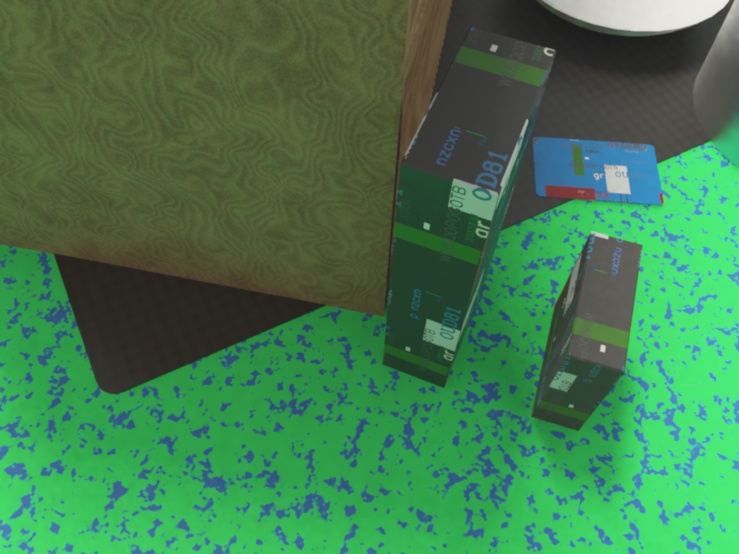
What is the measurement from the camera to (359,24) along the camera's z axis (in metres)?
0.251

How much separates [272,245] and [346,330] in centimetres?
7.2

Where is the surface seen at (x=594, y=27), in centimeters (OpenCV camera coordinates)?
(16.8, -18.7, 52.7)

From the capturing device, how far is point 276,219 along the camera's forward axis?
0.364 metres

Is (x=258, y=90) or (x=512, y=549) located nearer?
(x=258, y=90)

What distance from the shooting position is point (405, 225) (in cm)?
28.9

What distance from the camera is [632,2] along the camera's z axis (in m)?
0.582

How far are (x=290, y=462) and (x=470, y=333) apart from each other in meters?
0.130

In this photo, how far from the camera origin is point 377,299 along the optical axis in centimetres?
41.2

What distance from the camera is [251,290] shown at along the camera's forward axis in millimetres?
433

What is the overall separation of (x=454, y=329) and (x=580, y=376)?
65 millimetres

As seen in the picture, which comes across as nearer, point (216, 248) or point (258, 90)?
point (258, 90)

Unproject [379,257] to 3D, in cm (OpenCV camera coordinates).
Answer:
(0.5, -1.0, 37.4)

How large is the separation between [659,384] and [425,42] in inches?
12.00

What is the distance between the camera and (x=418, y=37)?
1.748 feet

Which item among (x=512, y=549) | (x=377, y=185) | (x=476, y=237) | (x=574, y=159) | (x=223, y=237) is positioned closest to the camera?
(x=476, y=237)

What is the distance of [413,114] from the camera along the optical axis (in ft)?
1.653
